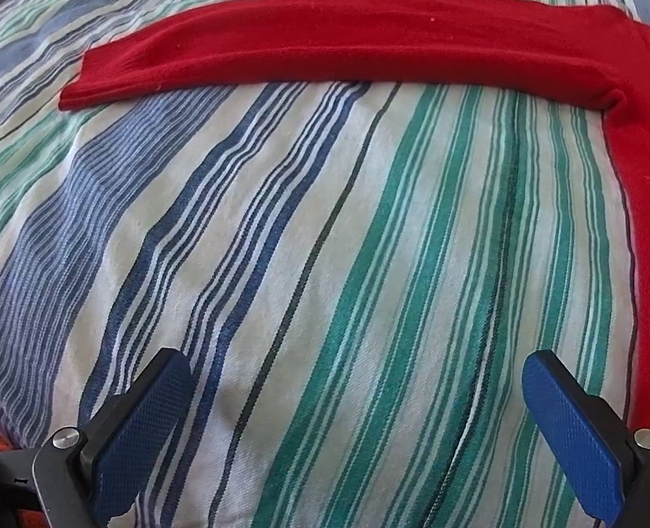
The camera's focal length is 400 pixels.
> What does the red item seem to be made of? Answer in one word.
Fabric
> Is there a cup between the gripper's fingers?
No, there is no cup between the gripper's fingers.
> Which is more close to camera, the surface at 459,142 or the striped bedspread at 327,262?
The striped bedspread at 327,262, by the look of it.
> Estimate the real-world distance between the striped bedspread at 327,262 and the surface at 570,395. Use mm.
Around 85mm.
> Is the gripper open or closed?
The gripper is open.
